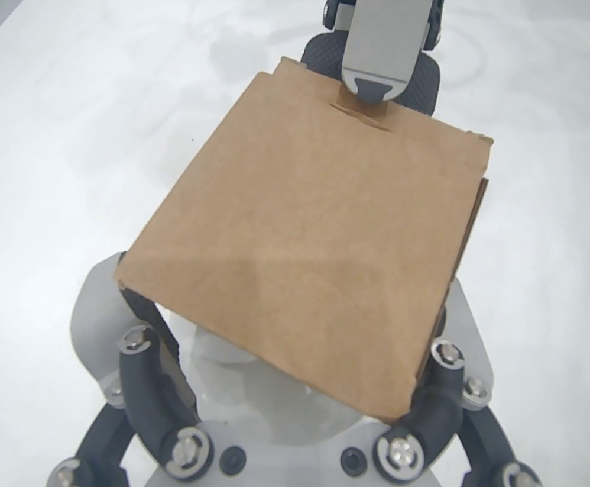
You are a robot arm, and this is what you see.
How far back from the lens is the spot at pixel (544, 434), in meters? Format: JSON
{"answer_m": 0.130}

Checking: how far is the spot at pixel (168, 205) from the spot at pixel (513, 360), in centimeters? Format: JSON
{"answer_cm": 18.1}

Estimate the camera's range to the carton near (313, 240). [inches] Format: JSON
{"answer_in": 3.0}

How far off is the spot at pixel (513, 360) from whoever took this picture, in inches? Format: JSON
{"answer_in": 5.6}

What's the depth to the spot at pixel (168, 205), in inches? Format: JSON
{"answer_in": 3.2}

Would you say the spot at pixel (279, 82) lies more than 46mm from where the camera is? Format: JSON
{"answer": true}

